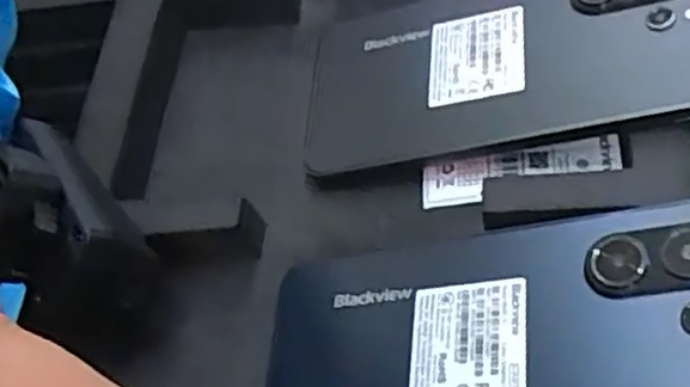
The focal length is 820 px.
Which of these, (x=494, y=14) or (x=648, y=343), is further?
(x=494, y=14)

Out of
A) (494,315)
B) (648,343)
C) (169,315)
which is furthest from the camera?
(169,315)

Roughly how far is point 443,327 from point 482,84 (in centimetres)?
9.3

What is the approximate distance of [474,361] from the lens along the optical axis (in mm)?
233

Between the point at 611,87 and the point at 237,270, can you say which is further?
the point at 237,270

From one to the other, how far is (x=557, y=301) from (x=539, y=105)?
2.95 inches

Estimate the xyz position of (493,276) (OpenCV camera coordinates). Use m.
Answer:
(0.045, 0.025, 0.245)

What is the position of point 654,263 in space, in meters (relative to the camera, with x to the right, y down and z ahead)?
(0.087, 0.020, 0.222)

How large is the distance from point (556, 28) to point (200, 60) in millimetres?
156

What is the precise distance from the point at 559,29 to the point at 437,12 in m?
0.051

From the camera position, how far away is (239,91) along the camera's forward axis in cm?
35.0

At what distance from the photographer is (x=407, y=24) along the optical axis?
319 millimetres

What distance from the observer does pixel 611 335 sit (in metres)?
0.220

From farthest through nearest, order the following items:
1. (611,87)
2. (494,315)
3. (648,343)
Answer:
(611,87)
(494,315)
(648,343)

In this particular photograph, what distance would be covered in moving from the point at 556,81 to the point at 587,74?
0.035 feet

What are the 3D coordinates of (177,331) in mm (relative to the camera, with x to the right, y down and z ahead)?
(-56, 47, 290)

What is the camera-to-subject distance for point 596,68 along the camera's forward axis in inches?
10.76

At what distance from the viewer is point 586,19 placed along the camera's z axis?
284 mm

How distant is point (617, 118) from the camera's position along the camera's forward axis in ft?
0.847

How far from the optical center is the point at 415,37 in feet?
1.040

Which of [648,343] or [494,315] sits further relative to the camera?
[494,315]

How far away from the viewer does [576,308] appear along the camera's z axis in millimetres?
228
